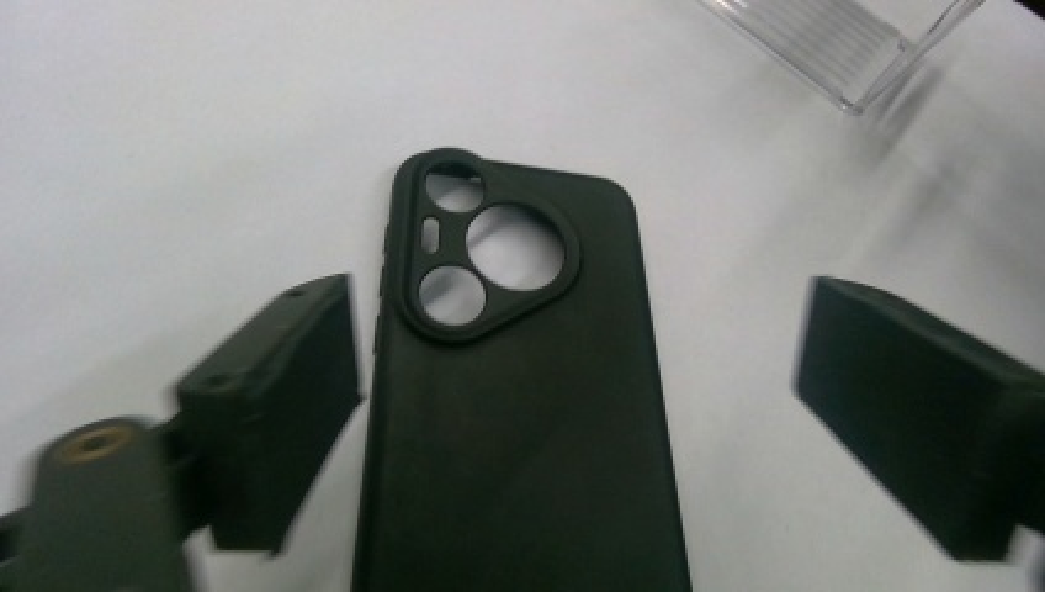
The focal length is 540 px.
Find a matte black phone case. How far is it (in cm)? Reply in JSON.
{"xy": [521, 499], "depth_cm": 12.5}
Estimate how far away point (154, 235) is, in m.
0.142
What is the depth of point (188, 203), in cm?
14.9
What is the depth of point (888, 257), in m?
0.212
